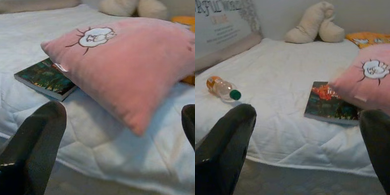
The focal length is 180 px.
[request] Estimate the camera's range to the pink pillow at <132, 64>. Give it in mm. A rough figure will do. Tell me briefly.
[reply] Its depth is about 271 millimeters.
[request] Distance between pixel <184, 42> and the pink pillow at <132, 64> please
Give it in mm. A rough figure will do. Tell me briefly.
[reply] I get 142 millimeters.
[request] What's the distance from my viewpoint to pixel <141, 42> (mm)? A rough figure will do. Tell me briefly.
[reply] Close to 296 millimeters.
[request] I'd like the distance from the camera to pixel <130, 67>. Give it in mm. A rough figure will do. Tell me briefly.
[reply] Roughly 268 millimeters from the viewpoint.
